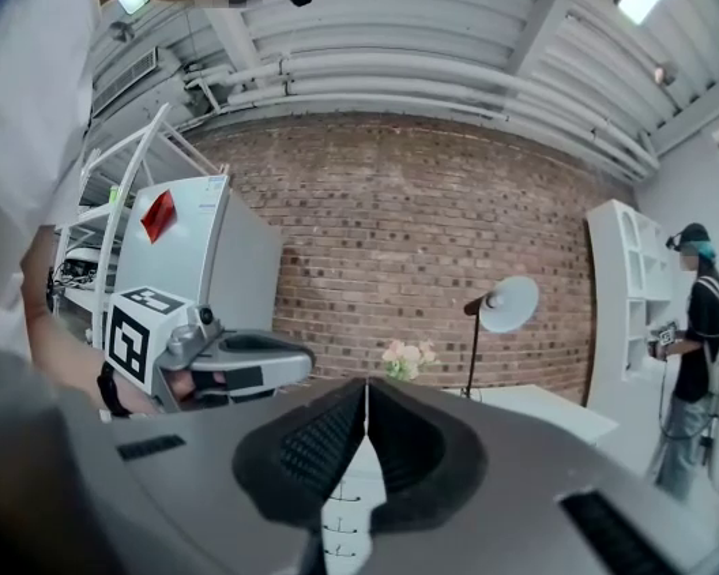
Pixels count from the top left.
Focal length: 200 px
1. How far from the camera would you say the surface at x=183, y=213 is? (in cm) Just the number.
52.1
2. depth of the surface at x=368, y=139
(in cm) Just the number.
117.6
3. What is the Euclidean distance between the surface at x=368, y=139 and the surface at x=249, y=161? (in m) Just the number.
0.862
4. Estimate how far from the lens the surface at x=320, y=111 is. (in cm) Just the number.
123.8
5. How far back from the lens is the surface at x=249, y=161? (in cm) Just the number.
123.1
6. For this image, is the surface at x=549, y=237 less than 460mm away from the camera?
no
